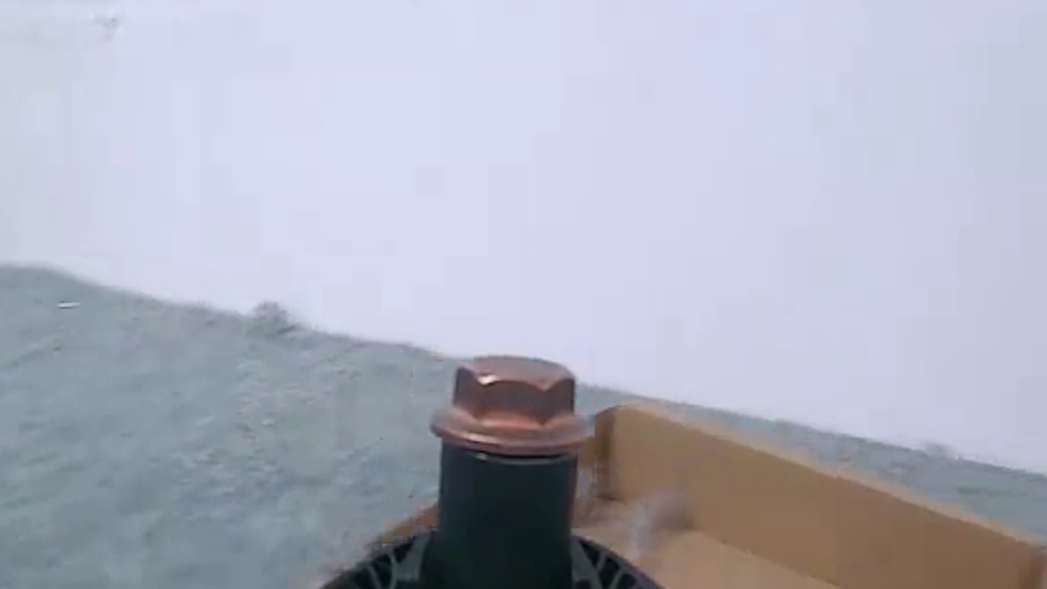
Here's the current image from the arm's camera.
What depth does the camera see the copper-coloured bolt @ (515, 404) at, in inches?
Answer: around 4.4 in
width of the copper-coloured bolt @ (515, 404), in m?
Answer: around 0.017 m
